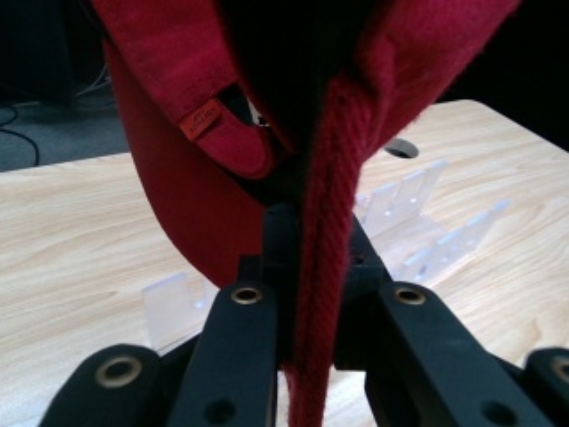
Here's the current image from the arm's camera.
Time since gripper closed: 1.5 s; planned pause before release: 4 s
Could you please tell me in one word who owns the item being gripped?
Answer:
Unknown.
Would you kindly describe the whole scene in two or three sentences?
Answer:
A black gripper is holding a red fabric item, which looks like a cap, above a table with a pale wood grain. Clear plastic pieces with slots stand on the table. Some dark cables lie on the floor in the background.
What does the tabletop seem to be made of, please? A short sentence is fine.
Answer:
It seems to be made of light-coloured wood or a wood-effect laminate.
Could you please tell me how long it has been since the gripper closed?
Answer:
It has been 1.5 s since the gripper closed.
Looking at this photo, is the cap @ (326, 221) or the small orange tag @ (201, 118) farther from where the picture was taken?
Answer:
the small orange tag
